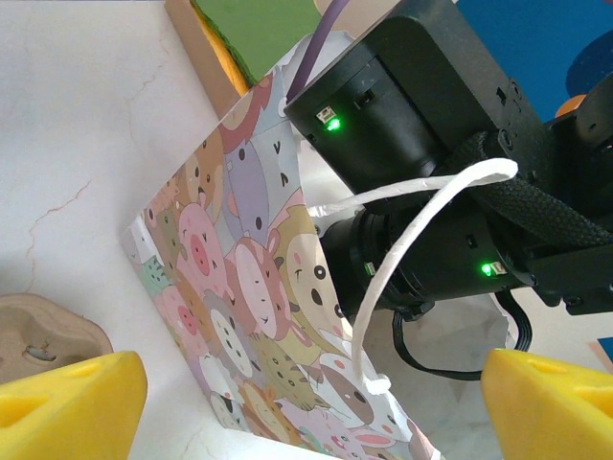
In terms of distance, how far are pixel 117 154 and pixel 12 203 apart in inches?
4.13

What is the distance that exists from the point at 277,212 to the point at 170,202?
110mm

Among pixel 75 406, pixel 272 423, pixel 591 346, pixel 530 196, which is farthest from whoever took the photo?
pixel 591 346

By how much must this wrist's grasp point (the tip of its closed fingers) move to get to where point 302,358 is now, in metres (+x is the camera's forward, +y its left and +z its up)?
(0.099, 0.004, -0.031)

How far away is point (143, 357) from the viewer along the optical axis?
0.339m

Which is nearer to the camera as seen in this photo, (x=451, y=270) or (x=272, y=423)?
(x=451, y=270)

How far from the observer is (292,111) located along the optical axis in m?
0.139

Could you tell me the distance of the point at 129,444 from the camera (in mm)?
89

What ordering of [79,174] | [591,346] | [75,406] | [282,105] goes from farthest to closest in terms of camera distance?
[591,346]
[79,174]
[282,105]
[75,406]

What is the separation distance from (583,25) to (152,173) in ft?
1.759

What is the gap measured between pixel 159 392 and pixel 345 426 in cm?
21.3

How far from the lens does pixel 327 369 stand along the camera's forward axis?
0.178 metres

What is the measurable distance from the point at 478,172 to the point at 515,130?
30 mm

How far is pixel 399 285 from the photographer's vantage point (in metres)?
0.180

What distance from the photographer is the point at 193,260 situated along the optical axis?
25.1 cm

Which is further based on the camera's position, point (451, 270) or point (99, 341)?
point (99, 341)

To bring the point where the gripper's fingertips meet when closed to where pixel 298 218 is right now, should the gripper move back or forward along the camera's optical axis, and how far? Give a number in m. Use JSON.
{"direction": "forward", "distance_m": 0.066}

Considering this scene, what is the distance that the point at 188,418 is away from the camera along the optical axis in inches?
13.44

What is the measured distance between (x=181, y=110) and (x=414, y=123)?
39.3cm

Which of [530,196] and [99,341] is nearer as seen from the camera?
[530,196]

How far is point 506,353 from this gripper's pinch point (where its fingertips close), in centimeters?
4.5

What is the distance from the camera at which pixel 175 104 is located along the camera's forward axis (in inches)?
17.92

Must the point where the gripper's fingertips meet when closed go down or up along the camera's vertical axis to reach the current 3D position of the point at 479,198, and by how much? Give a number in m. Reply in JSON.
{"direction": "up", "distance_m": 0.046}

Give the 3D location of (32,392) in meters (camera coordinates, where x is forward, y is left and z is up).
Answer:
(0.071, 0.053, -0.031)

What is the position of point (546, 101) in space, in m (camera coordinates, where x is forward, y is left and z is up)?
(0.502, -0.322, 0.173)

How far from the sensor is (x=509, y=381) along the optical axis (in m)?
0.082

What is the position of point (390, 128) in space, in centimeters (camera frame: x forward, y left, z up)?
(13.1, -2.9, 3.5)
